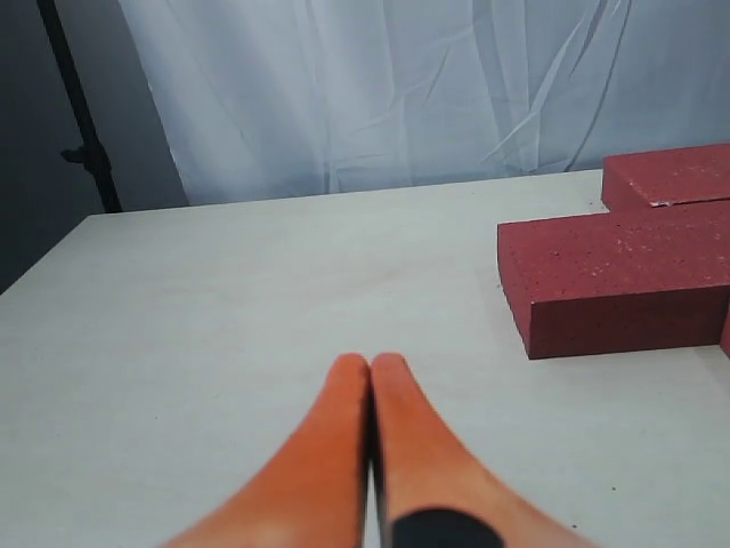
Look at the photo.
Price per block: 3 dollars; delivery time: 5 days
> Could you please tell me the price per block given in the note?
The price per block is 3 dollars.
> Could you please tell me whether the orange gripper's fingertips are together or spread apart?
The orange gripper's fingertips are together.
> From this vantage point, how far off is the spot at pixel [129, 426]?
0.396 metres.
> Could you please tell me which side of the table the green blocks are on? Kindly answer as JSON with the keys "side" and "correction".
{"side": "right", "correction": "The blocks are dark red, not green."}
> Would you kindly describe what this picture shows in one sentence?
An orange gripper reaches over a pale tabletop with dark red blocks on the right, in front of a light plastic-like sheet and a dark pole.
